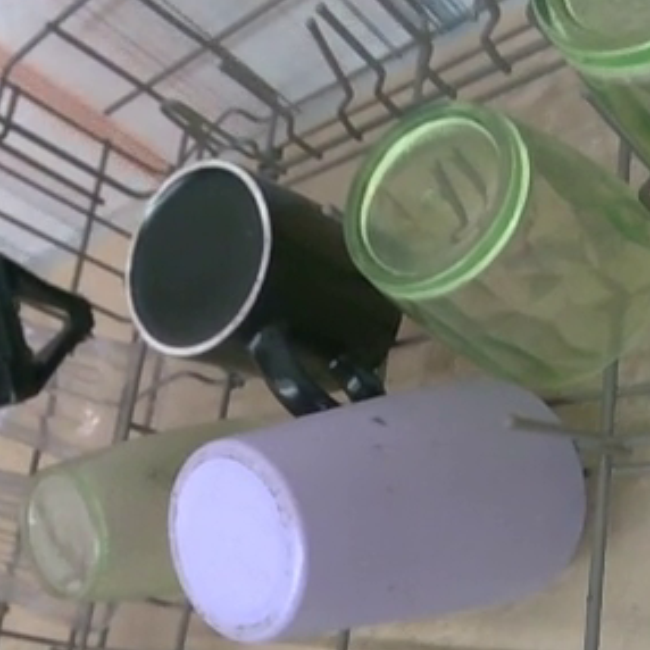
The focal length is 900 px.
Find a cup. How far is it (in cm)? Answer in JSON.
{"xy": [362, 555], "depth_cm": 24.5}
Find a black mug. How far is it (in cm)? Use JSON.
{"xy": [244, 282], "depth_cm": 33.3}
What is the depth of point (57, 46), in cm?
60.8
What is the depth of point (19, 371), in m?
0.401
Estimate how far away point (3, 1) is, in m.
0.579
